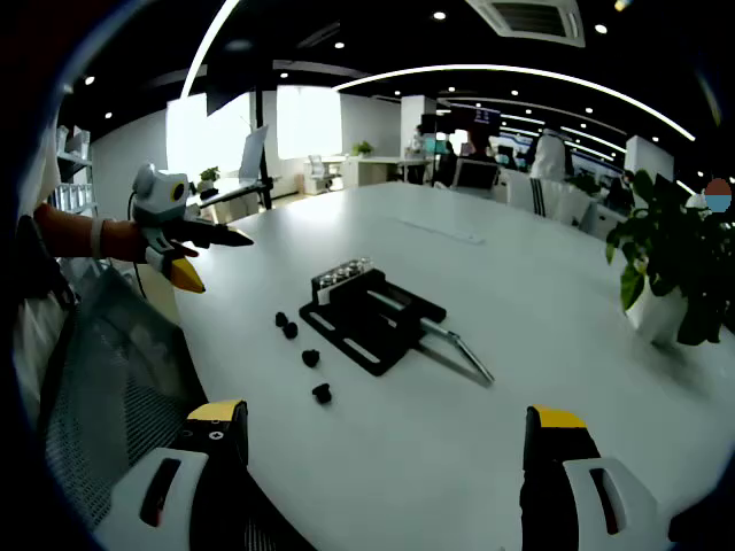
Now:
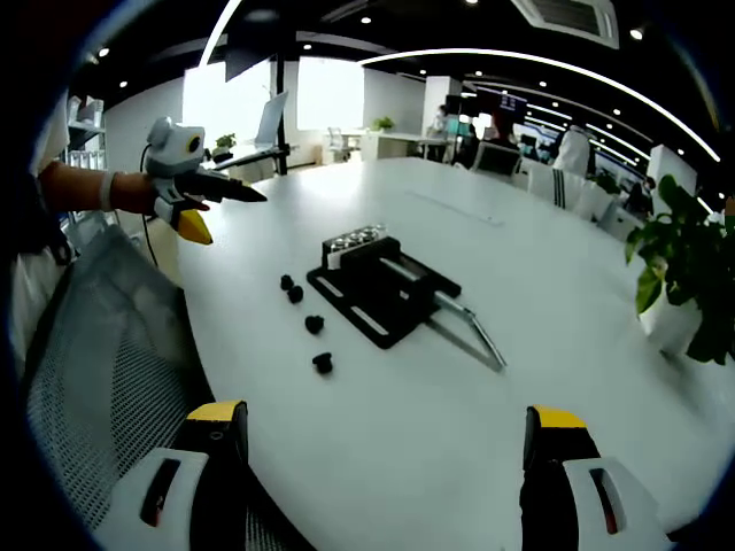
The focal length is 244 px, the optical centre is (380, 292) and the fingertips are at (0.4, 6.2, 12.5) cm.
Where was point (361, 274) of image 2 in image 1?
[350, 307]
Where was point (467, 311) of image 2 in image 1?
[452, 334]
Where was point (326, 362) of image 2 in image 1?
[324, 392]
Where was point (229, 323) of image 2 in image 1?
[230, 362]
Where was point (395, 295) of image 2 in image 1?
[384, 324]
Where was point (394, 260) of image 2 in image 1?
[380, 291]
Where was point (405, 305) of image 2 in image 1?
[394, 333]
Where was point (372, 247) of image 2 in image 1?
[359, 280]
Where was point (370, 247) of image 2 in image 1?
[356, 281]
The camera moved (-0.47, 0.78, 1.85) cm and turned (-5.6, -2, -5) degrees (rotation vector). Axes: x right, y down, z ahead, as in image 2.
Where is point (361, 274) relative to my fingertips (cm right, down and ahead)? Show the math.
In image 1: (350, 307)
Lens distortion: small
Without the rotation = (350, 307) rotated by (5.6, 2, 5) degrees = (358, 281)
Parallax in y = 281 - 274 = 7 px, too small to triangulate
Depth by eye: about 27.7 cm
Right of the camera = (x - centre x) * depth / focal length = (361 - 380) * 27.7 / 244 = -2.2 cm
Down from the camera = (y - centre y) * depth / focal length = (274 - 292) * 27.7 / 244 = -2.0 cm
From the fingertips = (right, down, depth) - fingertips = (-2.2, -2.0, 27.7) - (0.4, 6.2, 12.5) = (-2.6, -8.2, 15.2) cm
Between the fingers? no
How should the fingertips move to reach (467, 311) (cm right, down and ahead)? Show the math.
In image 1: (452, 334)
Lens distortion: too large to triangulate
Depth by eye: about 22.0 cm
Right of the camera: about 8.2 cm
Down from the camera: about 1.8 cm
From the fingertips = (right, down, depth) - fingertips = (8.2, 1.8, 22.0) - (0.4, 6.2, 12.5) = (7.8, -4.4, 9.5) cm
Between the fingers? no
